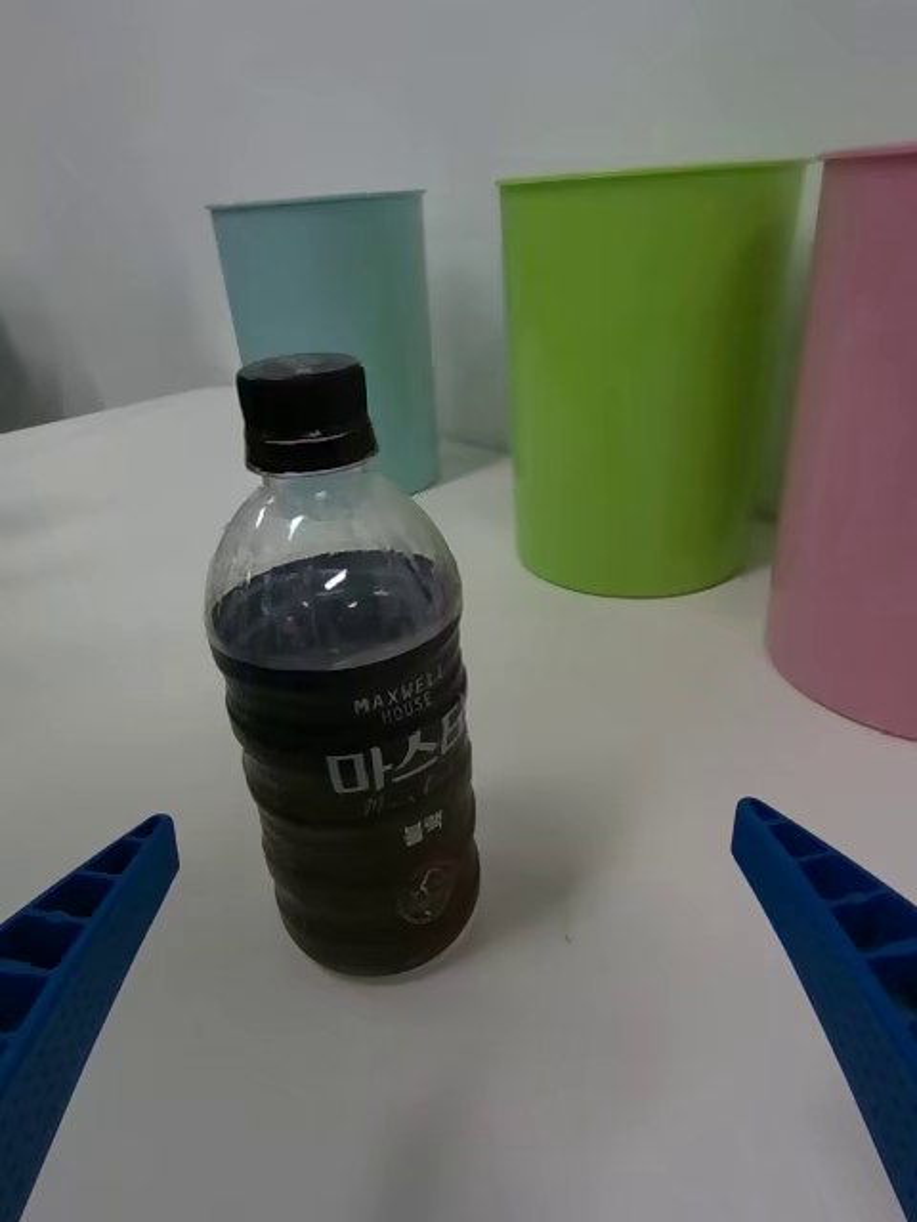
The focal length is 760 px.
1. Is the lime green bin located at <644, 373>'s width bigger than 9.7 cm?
Yep
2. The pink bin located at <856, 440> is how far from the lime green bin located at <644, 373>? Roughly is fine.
12 cm
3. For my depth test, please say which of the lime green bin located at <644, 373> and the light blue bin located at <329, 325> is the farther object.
The light blue bin
